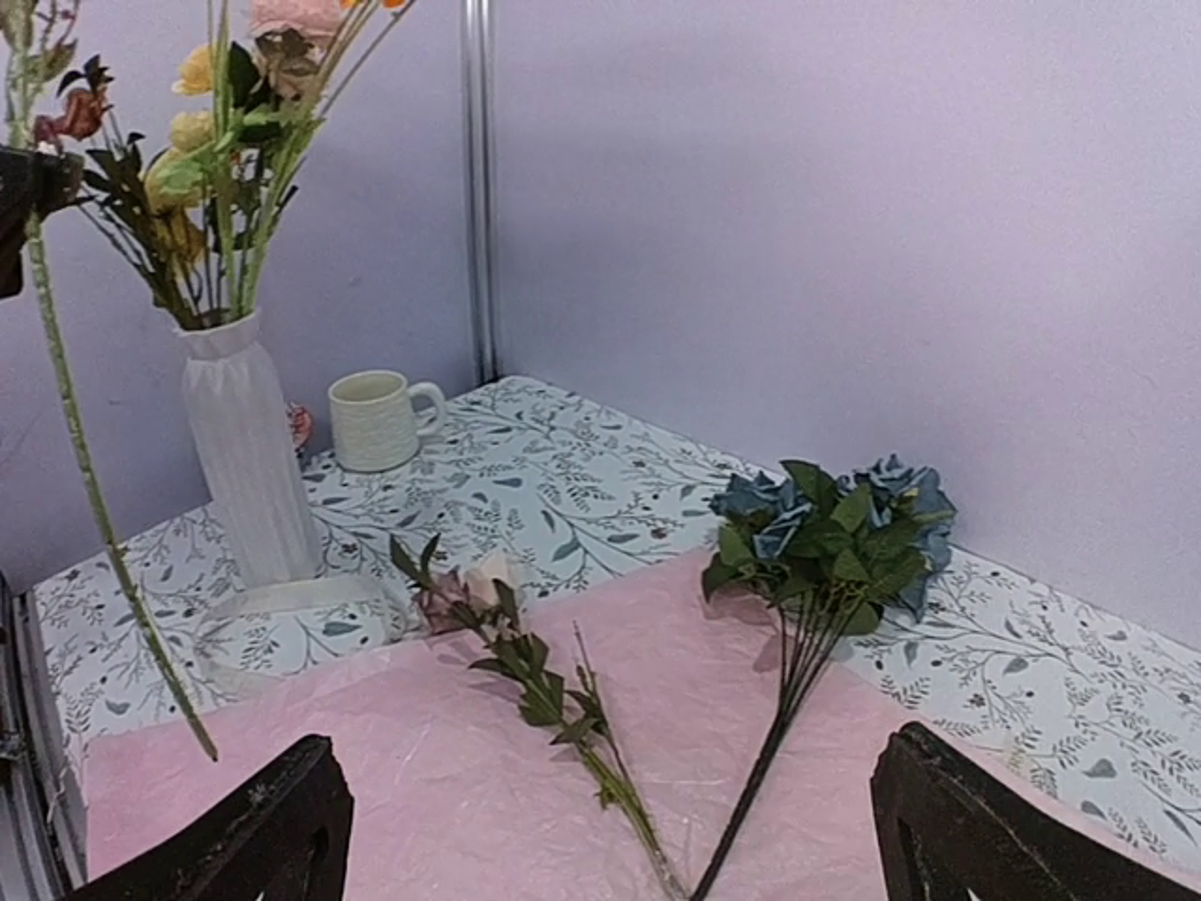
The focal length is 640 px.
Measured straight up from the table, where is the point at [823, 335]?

It's 0.168 metres up.

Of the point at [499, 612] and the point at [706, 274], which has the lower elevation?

It's the point at [499, 612].

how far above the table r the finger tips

I'd estimate 0.266 metres.

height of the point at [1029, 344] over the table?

Its height is 0.217 metres.

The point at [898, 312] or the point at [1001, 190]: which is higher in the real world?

The point at [1001, 190] is higher.

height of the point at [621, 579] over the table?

Its height is 0.000 metres.

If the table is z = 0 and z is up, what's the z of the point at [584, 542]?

Its height is 0.000 metres.

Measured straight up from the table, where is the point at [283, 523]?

Its height is 0.067 metres.

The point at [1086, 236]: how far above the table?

Its height is 0.319 metres.

